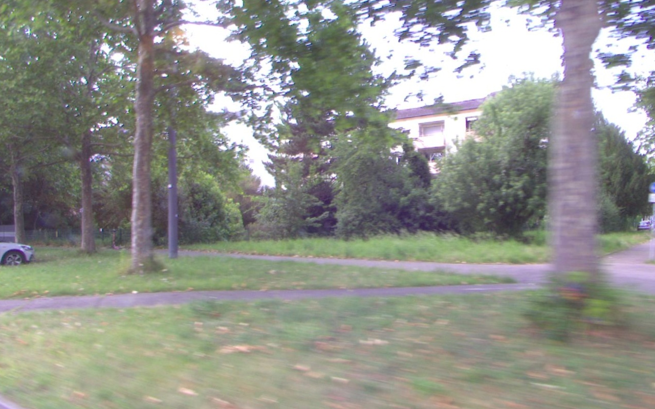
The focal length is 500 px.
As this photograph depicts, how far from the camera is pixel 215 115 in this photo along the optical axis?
58.9 feet

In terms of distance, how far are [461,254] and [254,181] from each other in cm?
3415

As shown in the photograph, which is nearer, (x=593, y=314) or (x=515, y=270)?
(x=593, y=314)

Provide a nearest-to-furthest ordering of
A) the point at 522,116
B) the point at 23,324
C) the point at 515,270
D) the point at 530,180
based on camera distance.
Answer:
1. the point at 23,324
2. the point at 515,270
3. the point at 522,116
4. the point at 530,180

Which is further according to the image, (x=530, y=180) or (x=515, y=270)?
(x=530, y=180)

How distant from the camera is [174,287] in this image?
11.3m

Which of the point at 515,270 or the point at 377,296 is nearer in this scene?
the point at 377,296

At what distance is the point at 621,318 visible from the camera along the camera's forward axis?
16.1 feet

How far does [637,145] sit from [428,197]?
28047 mm

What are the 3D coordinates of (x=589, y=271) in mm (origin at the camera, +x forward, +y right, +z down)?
(5384, 2956, 728)

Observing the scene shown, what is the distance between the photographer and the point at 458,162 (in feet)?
78.5

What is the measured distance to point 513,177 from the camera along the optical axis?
22.8 meters

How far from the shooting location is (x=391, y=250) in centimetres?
1954

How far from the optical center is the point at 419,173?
101 feet

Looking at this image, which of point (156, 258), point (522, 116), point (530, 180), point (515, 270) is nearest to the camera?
point (156, 258)

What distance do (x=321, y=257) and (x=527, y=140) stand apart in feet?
35.7

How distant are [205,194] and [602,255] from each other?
3103cm

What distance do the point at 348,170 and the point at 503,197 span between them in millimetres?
9722

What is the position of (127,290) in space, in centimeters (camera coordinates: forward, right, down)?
(1129, -427, 179)

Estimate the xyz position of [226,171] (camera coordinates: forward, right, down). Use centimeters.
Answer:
(2533, -488, -156)

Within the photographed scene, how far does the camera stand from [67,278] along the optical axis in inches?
502

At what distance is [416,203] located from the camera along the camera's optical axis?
1086 inches

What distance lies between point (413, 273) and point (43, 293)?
8.66 metres
